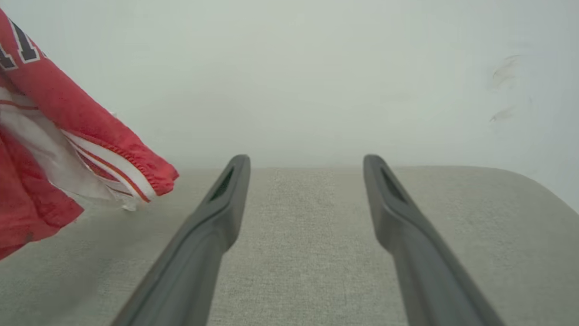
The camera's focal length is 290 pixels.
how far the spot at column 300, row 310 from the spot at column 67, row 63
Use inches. I'd say 26.3 in.
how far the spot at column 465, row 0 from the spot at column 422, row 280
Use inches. I'd say 23.1 in.
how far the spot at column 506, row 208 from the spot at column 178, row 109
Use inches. I'd say 24.0 in.
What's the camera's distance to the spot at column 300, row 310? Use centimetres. Its depth is about 25.7 cm.
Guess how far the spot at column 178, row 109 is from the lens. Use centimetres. Roughly 62.2 cm from the viewpoint.
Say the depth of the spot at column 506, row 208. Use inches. Roughly 14.1 in.
